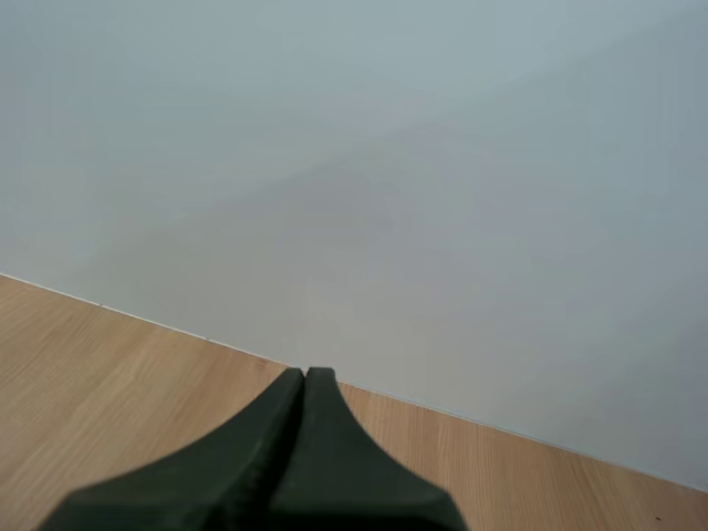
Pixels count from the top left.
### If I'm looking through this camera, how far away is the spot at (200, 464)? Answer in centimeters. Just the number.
6.1

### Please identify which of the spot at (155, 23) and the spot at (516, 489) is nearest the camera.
spot at (155, 23)

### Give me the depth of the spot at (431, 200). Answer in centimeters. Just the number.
37.3

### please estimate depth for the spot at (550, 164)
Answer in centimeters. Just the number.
34.2

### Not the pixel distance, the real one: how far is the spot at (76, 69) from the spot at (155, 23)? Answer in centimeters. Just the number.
9.1

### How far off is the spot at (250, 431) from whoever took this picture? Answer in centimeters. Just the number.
7.6

